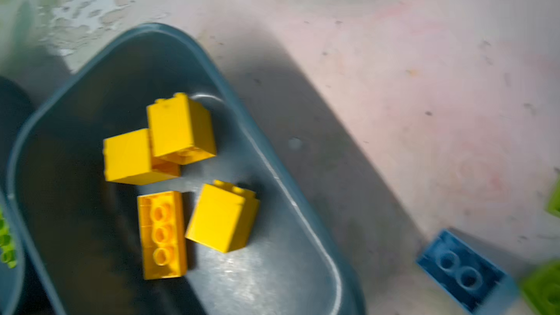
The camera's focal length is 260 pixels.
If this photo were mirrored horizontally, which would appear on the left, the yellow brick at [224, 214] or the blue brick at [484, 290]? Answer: the blue brick
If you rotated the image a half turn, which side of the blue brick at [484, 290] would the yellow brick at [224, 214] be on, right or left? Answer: right
